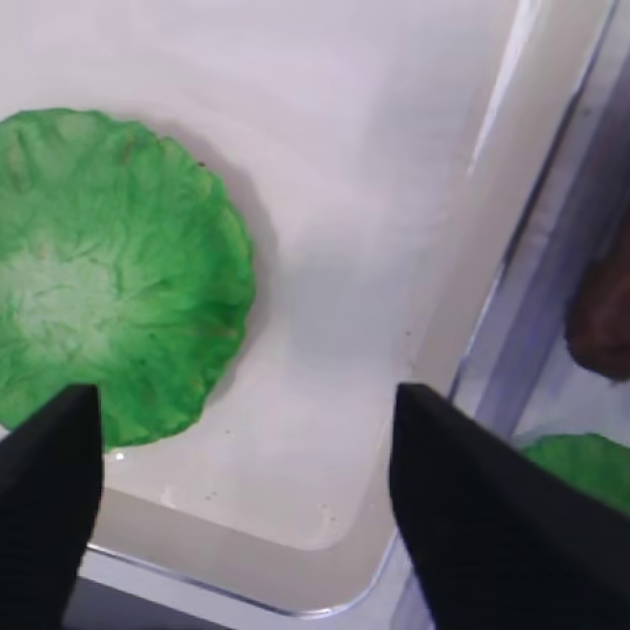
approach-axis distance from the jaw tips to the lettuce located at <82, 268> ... 10.6 centimeters
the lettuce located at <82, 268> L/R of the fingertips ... Left
